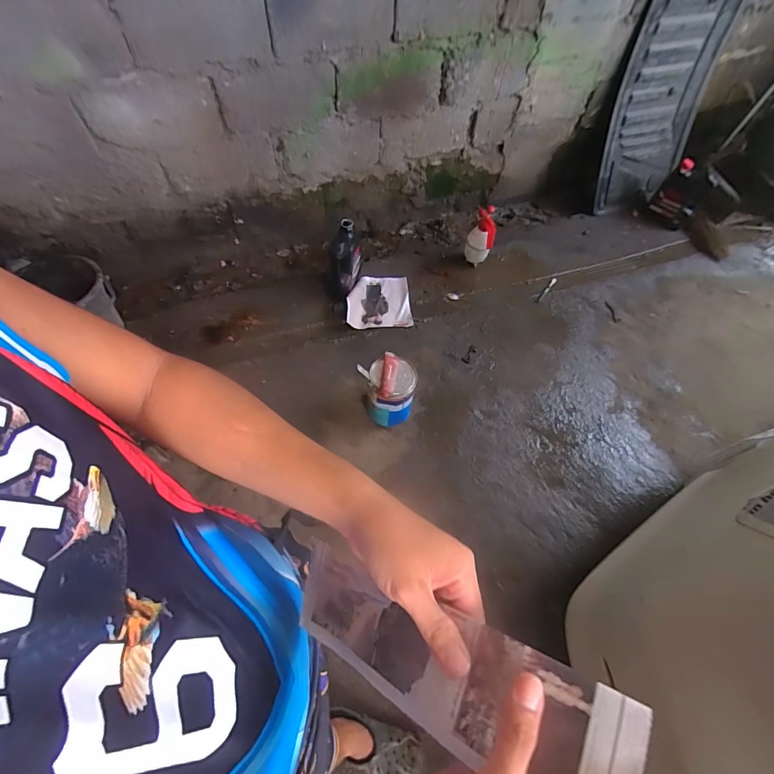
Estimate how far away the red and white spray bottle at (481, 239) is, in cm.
180.4
